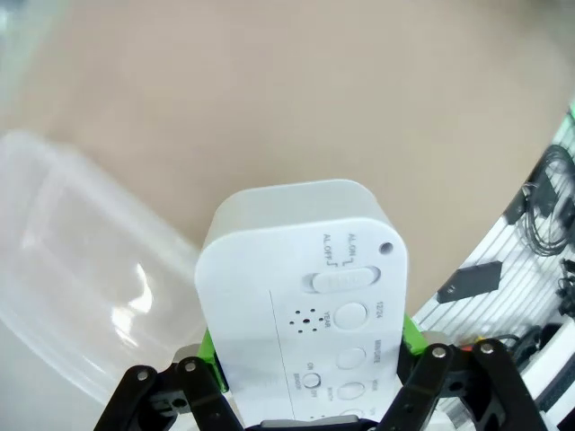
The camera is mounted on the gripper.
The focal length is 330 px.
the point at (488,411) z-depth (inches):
2.9
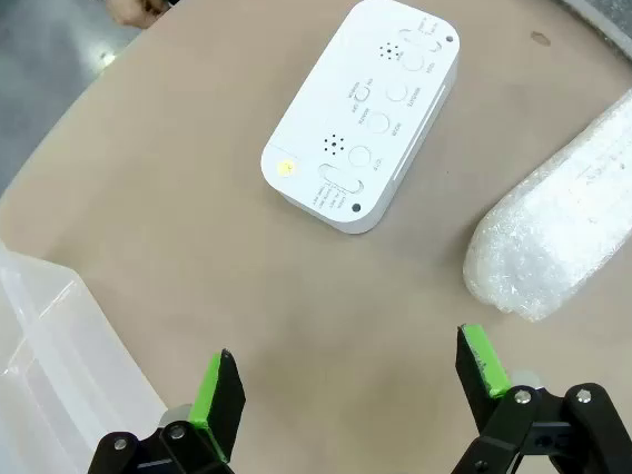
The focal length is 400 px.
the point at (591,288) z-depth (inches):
8.4
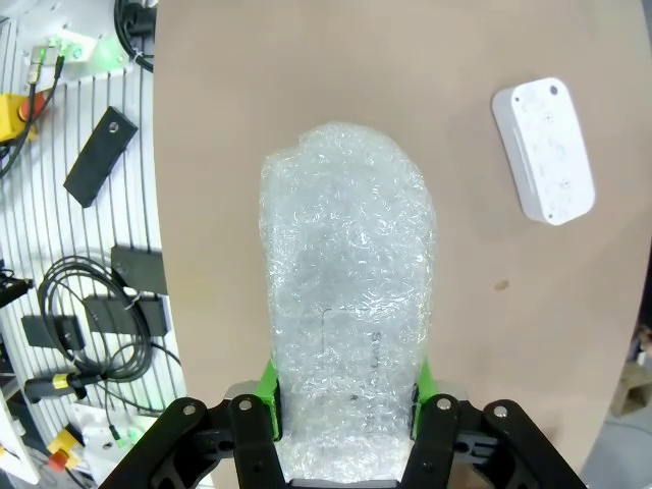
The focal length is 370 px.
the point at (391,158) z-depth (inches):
4.2
